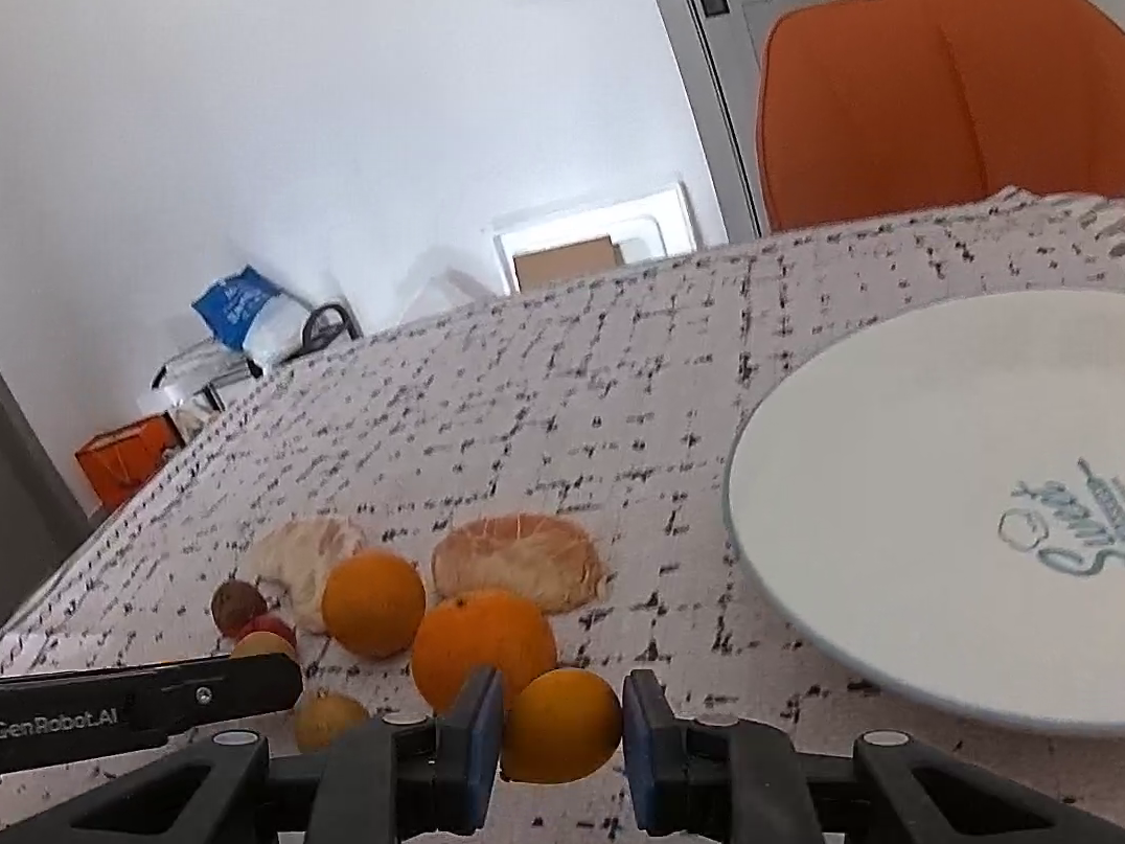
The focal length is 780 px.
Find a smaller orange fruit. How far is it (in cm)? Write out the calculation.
Location: (374, 593)
Edges: (352, 651), (394, 553)
Size in pixels = sqrt((394 - 352)^2 + (651 - 553)^2) = 107 px
True size ≈ 3.8 cm
Depth = focal length * true size / size in pixels = 780 * 3.8 / 107 = 27.7 cm
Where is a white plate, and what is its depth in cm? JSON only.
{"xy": [1059, 512], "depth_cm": 20.7}
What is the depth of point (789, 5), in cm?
133.4
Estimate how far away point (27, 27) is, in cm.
159.9
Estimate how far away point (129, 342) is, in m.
2.189
